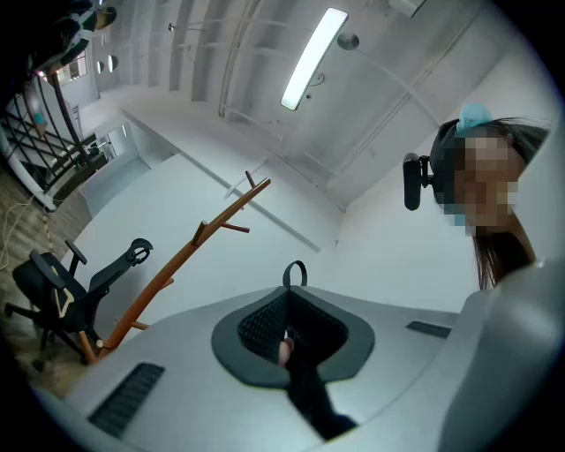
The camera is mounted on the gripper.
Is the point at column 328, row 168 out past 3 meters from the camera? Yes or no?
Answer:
no
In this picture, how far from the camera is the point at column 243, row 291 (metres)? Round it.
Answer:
approx. 1.0 meters
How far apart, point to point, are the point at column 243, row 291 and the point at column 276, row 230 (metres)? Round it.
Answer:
approx. 0.7 meters
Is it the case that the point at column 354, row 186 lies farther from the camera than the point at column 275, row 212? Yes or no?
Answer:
yes
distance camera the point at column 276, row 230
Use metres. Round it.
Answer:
approx. 1.4 meters
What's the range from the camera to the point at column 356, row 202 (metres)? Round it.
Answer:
approx. 1.8 meters
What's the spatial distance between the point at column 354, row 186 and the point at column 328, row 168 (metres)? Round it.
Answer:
approx. 0.5 meters
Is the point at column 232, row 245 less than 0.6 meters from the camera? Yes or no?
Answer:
no
